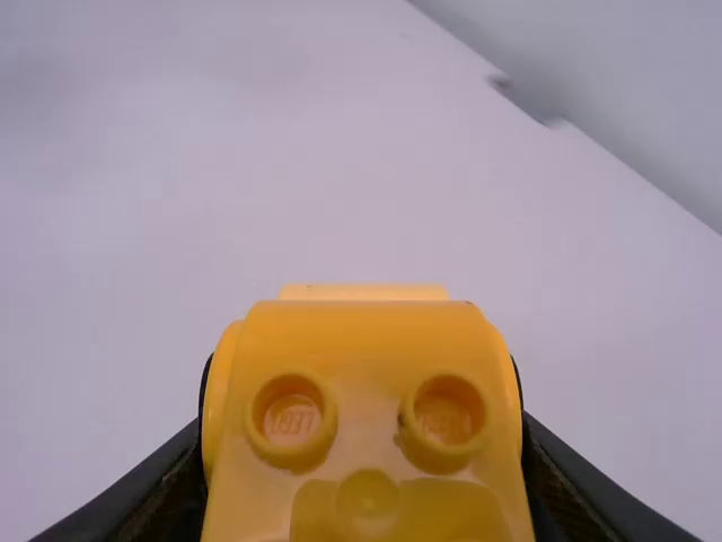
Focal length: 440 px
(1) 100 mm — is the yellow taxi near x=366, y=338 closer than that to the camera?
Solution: yes
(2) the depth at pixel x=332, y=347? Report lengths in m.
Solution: Its depth is about 0.074 m.
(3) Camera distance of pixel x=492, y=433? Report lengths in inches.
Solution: About 2.7 in from the camera.
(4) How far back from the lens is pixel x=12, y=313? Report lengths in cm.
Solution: It's roughly 17.5 cm from the lens.
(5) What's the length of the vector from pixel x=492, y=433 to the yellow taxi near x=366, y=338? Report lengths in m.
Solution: About 0.025 m apart.
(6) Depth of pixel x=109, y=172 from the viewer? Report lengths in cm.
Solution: Around 22.7 cm.
